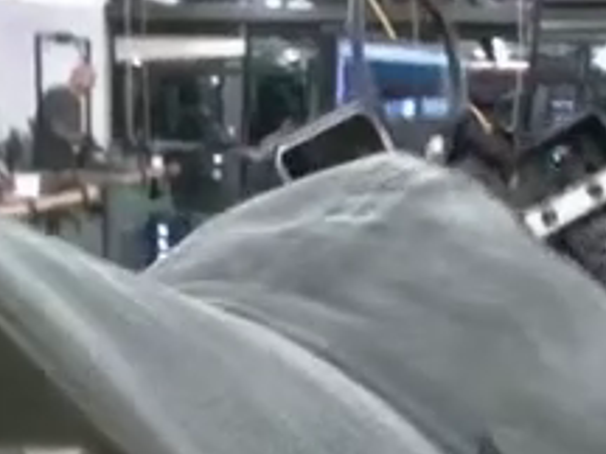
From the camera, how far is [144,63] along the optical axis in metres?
5.841

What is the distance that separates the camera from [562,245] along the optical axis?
336 mm

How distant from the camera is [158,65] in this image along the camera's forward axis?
584.9 cm

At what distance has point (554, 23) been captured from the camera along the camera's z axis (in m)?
5.514

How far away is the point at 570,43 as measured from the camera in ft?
18.056

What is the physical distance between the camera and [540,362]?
12.7 centimetres

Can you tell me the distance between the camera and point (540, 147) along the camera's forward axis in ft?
1.192

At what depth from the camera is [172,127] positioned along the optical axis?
589.5 cm

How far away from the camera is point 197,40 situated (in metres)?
5.819
